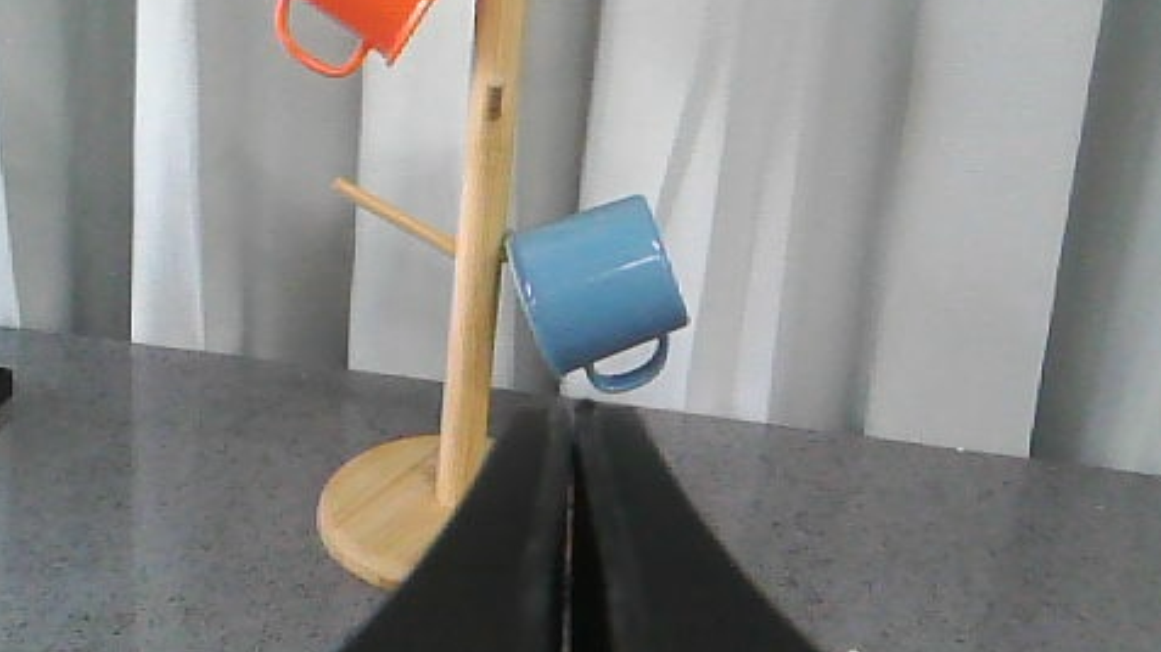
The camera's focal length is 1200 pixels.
Q1. Give the depth of the cup at <599, 293> relative to the camera.
A1. Estimated at 523 millimeters.

Q2. For a 200 millimeters opening, is the cup at <599, 293> narrow enough? Reply YES or NO.
A2. YES

